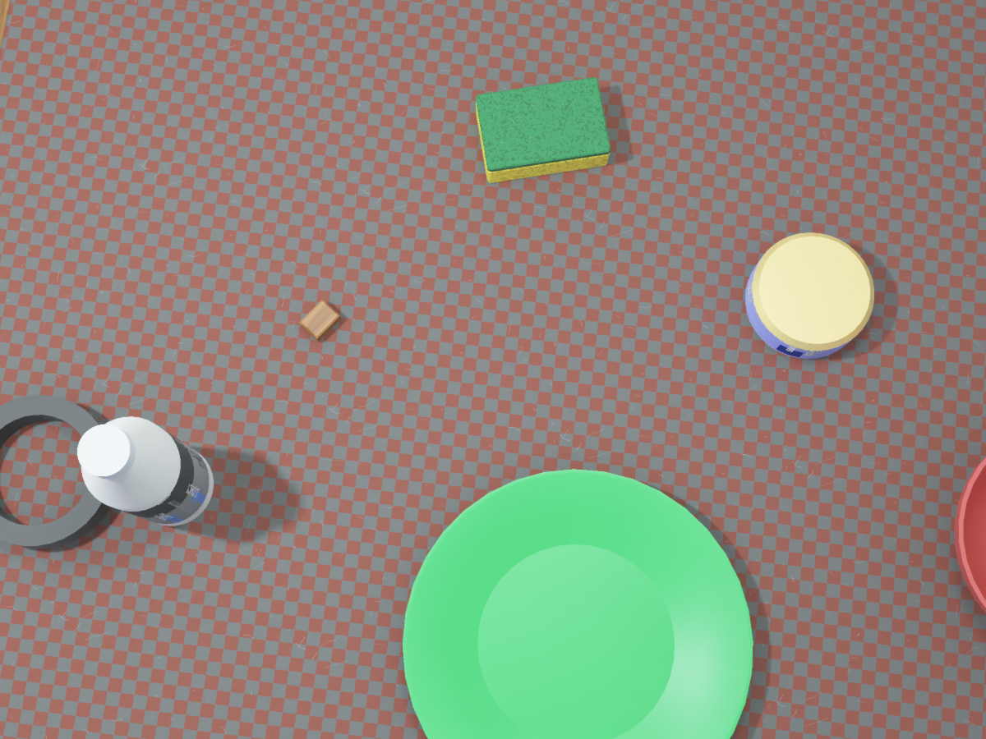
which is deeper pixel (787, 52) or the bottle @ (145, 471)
pixel (787, 52)
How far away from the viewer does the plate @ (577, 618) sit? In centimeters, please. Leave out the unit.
91.5
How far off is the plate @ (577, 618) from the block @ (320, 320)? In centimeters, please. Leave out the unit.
27.4
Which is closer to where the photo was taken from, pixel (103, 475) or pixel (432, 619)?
pixel (103, 475)
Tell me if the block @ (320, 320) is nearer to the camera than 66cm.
no
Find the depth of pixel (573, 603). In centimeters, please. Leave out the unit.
91.7
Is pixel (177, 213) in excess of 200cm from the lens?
no
